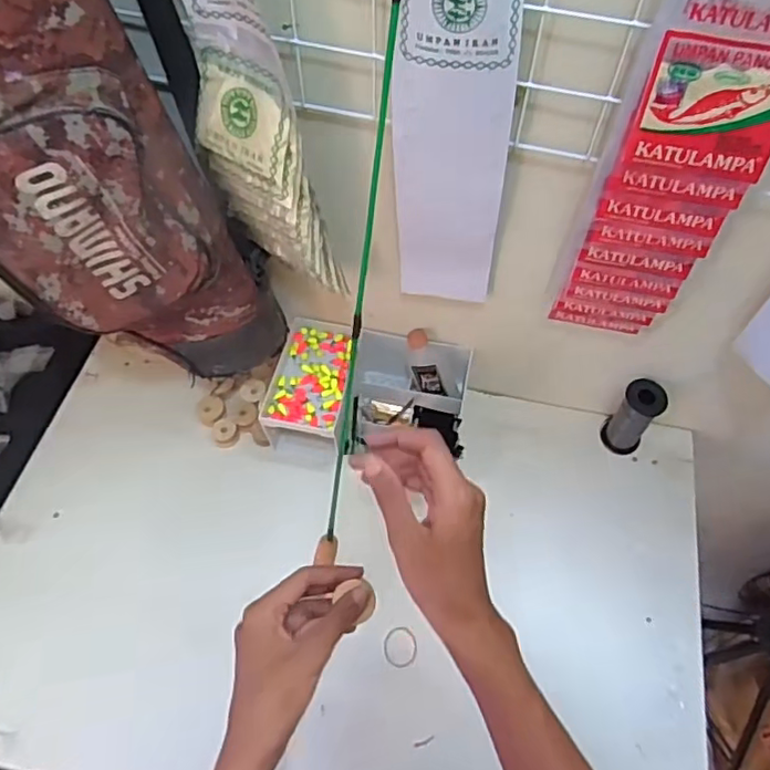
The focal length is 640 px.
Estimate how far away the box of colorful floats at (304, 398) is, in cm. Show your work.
Opposite edges: (316, 322), (291, 454)
Physical size ≈ 16.9 cm
Size in pixels = √((316 - 291)² + (454 - 322)²) = 134 px
Depth = focal length × physical size / size in pixels = 640 × 16.9 / 134 = 80.7 cm
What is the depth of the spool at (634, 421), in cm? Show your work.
Opposite edges: (657, 383), (607, 449)
Physical size ≈ 10.4 cm
Size in pixels = √((657 - 607)² + (449 - 383)²) = 83 px
Depth = focal length × physical size / size in pixels = 640 × 10.4 / 83 = 80.2 cm
